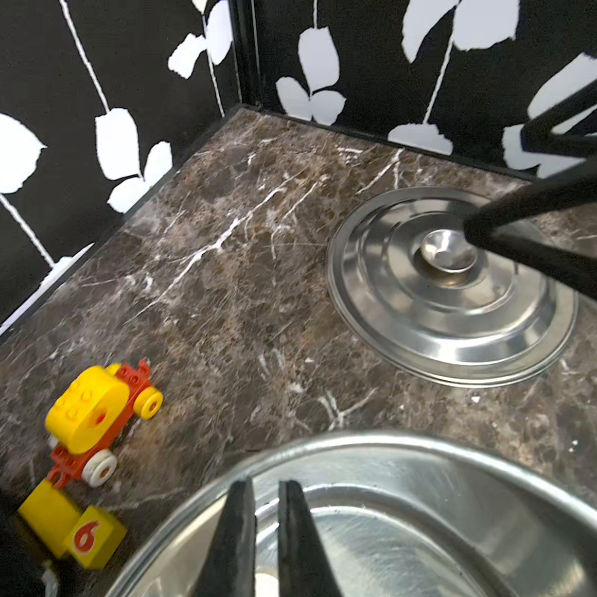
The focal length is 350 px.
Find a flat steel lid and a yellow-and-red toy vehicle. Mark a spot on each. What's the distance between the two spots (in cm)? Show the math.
Flat steel lid: at (422, 321), depth ~ 35.8 cm
Yellow-and-red toy vehicle: at (97, 416), depth ~ 29.0 cm
Gap across the image ~ 31.2 cm
Depth gap = 35.8 - 29.0 = 6.8 cm
Straight-line distance = sqrt(gap across the image**2 + depth gap**2) = sqrt(31.2**2 + 6.8**2) = 31.9 cm
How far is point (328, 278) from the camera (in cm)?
41.0
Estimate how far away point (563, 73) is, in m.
0.439
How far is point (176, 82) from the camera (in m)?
0.535
